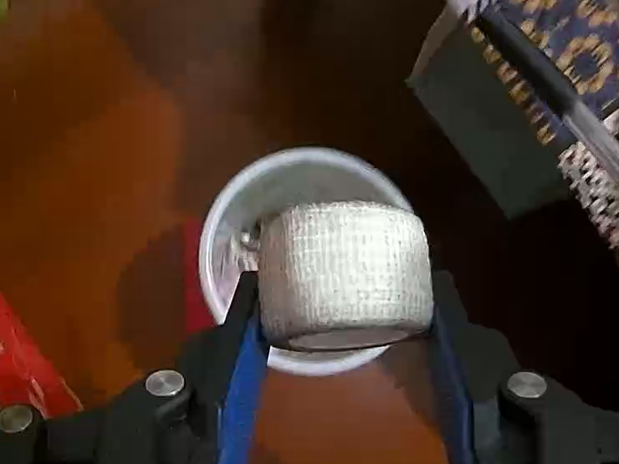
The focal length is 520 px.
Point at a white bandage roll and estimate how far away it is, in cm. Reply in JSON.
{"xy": [340, 270], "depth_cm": 9.2}
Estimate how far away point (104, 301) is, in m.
0.52
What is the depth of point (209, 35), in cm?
65.3
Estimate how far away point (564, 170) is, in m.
0.35
